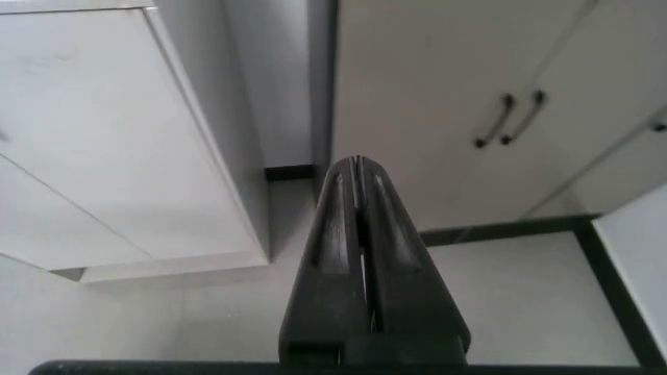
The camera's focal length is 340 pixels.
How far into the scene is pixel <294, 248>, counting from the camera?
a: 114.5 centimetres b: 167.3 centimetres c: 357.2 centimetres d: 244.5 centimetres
a
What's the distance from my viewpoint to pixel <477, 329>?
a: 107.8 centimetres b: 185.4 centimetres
a
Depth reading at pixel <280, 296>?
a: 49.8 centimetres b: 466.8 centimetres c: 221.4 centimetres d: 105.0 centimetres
d
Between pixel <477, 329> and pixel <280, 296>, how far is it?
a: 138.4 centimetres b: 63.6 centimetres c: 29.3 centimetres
b
